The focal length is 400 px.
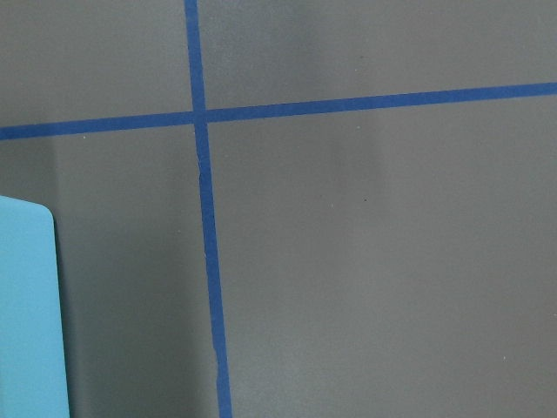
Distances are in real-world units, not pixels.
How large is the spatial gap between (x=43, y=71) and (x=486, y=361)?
425mm

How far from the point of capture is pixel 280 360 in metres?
0.320

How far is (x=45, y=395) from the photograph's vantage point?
0.271m

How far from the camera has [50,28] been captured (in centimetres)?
31.7

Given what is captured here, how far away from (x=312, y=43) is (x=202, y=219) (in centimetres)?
16.8

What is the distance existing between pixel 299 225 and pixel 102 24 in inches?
8.85

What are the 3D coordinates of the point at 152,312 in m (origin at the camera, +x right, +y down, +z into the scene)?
(-0.099, 0.082, 0.316)

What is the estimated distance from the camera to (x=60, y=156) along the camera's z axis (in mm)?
315

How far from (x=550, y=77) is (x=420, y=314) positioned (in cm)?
22.5

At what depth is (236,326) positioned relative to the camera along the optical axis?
1.046 ft

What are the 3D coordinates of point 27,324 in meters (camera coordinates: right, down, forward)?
(-0.163, 0.076, 0.259)

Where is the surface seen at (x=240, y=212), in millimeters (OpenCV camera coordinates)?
(-30, 4, 321)

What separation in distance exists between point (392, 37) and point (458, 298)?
0.720ft

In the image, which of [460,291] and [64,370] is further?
[460,291]

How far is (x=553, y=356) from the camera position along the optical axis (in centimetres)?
32.9

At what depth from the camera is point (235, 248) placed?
12.60 inches

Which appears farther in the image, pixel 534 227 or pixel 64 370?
pixel 534 227

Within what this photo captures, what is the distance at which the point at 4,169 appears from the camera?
0.313 m

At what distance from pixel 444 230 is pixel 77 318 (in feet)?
0.985

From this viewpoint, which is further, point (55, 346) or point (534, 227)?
point (534, 227)

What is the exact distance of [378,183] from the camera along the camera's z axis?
1.069 ft
